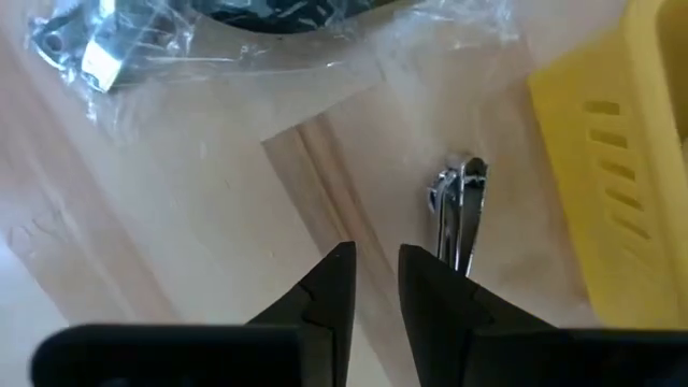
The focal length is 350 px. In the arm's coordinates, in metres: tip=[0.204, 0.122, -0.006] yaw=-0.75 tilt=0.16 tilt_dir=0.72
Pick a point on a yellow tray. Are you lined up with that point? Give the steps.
Yellow tray: at (618, 151)
Where the gripper would land: (375, 244)
Error right in the picture ≈ 0.047 m
Error up in the picture ≈ 0.034 m
Picture right, in the arm's axes = (cos(yaw), sin(yaw)) = (cos(-0.75), sin(-0.75)) = (0.732, -0.682)
Picture up, in the arm's axes = (-sin(yaw), cos(yaw)) = (0.682, 0.732)
Move = error right * picture right + error up * picture up = 0.047 * (0.732, -0.682) + 0.034 * (0.682, 0.732) = (0.058, -0.007) m
Target = tip + move = (0.204, 0.122) + (0.058, -0.007) = (0.262, 0.115) m
Distance to move = sqrt(0.058^2 + (-0.007)^2) = 0.058 m
Lined up (within 0.02 m)? 0.058 >= 0.02, so no
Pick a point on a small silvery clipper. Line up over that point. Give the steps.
Small silvery clipper: at (462, 210)
Where the gripper would land: (375, 244)
Error right in the picture ≈ 0.029 m
Error up in the picture ≈ 0.012 m
Picture right, in the arm's axes = (cos(yaw), sin(yaw)) = (cos(-0.75), sin(-0.75)) = (0.732, -0.682)
Picture up, in the arm's axes = (-sin(yaw), cos(yaw)) = (0.682, 0.732)
Move = error right * picture right + error up * picture up = 0.029 * (0.732, -0.682) + 0.012 * (0.682, 0.732) = (0.029, -0.011) m
Target = tip + move = (0.204, 0.122) + (0.029, -0.011) = (0.233, 0.111) m
Distance to move = sqrt(0.029^2 + (-0.011)^2) = 0.031 m
Already lined up (within 0.02 m)? 0.031 >= 0.02, so no
